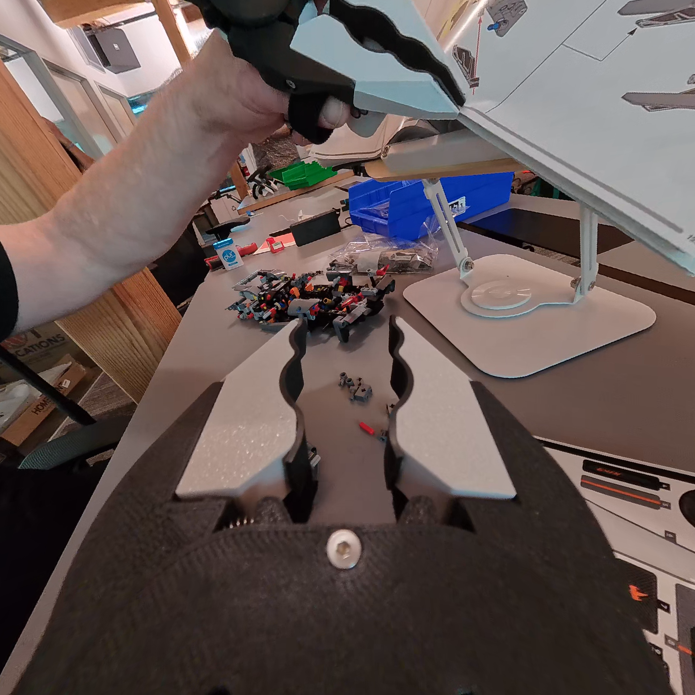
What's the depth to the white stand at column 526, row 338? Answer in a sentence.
The white stand at column 526, row 338 lies at roughly 282 mm from the camera.
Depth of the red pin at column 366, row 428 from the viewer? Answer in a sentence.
The image puts the red pin at column 366, row 428 at a depth of 247 mm.
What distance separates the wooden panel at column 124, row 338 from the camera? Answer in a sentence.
From where the picture was taken, the wooden panel at column 124, row 338 is about 707 mm away.
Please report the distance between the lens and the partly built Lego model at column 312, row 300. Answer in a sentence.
From the viewpoint of this photo, the partly built Lego model at column 312, row 300 is 376 mm away.
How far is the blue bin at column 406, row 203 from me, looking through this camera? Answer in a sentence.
The blue bin at column 406, row 203 is at a depth of 526 mm.
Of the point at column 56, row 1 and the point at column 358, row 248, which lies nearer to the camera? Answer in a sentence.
From the camera's viewpoint, the closer of the point at column 56, row 1 and the point at column 358, row 248 is the point at column 358, row 248.
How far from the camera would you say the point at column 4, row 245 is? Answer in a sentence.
The point at column 4, row 245 is at a depth of 289 mm.
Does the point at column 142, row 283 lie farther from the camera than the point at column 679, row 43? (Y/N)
Y.
